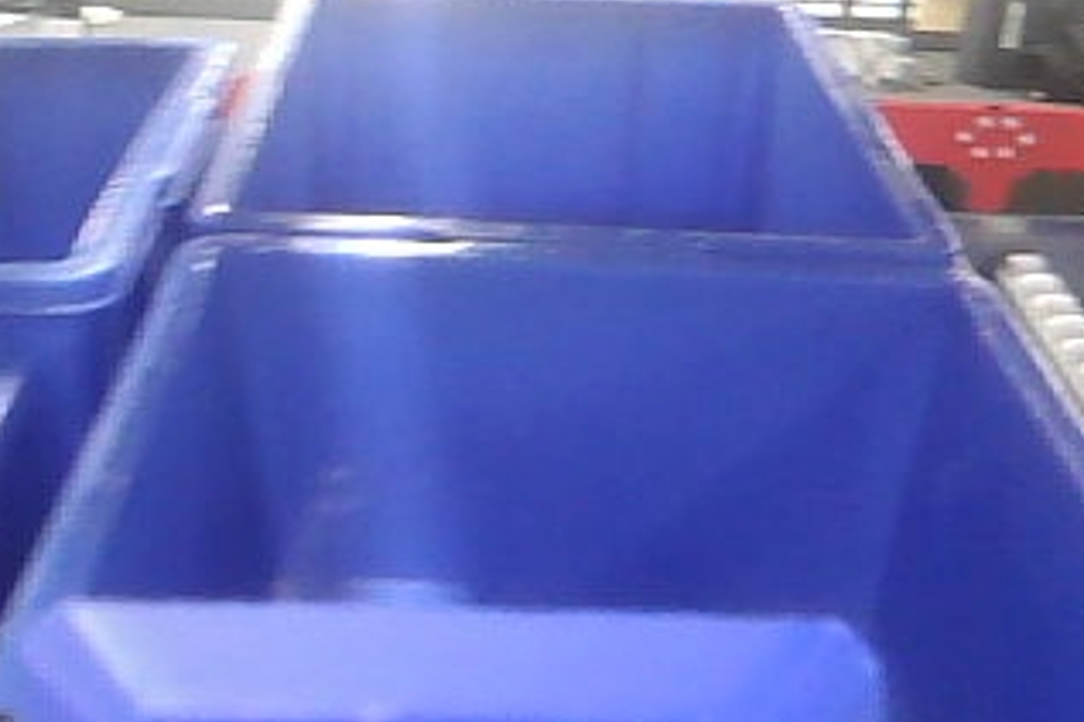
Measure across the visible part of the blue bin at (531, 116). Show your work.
Physical size: about 33.4 cm
Endpoints: (244, 107), (880, 129)
Apparent size = sqrt((880 - 244)^2 + (129 - 107)^2) = 636 px
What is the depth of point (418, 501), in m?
0.769
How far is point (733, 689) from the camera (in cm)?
8.2
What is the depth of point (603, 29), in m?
1.119
